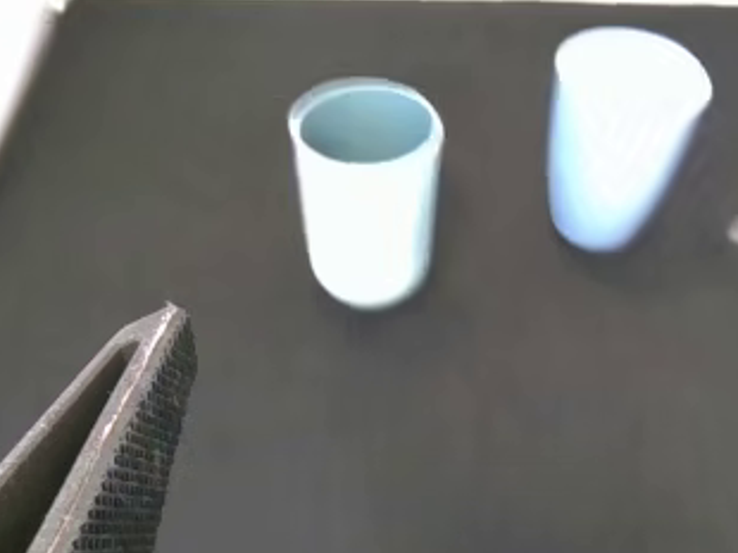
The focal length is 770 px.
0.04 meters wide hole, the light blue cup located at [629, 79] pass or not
Nope.
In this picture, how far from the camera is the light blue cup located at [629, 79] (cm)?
Around 42.3 centimeters.
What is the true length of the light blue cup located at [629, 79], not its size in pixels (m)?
Around 0.118 meters.
